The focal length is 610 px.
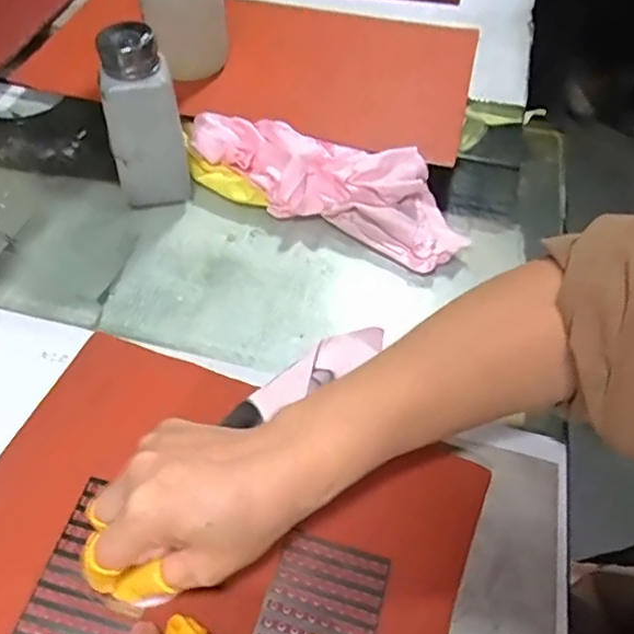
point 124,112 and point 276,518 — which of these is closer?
point 276,518

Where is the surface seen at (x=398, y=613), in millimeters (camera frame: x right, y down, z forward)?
(41, 149, 305)

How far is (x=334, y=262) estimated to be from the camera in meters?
0.466

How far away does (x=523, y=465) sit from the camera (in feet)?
1.189

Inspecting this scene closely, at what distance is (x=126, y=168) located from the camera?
46.1 centimetres

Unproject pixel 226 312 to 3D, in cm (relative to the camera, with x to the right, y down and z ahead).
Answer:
(-6.5, -0.3, 43.5)

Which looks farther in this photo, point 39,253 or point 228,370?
point 39,253

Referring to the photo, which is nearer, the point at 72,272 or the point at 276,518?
the point at 276,518

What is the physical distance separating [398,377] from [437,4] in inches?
20.24

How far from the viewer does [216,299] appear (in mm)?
442

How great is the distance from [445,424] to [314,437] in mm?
66

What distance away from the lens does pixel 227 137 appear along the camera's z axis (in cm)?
50.2

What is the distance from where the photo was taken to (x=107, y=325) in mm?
421

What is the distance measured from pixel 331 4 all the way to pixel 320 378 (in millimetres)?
449

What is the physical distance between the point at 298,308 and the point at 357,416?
16.0 centimetres

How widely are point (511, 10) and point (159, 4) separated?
362 mm

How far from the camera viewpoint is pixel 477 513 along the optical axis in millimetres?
338

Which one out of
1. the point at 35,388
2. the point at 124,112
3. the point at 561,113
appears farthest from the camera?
the point at 561,113

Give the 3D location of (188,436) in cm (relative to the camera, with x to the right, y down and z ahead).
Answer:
(-6.1, 5.7, 29.0)

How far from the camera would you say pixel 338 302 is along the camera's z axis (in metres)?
0.443

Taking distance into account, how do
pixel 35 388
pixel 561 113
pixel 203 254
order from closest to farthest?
1. pixel 35 388
2. pixel 203 254
3. pixel 561 113

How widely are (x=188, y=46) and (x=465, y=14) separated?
0.310 metres

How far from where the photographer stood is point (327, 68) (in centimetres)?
73.5
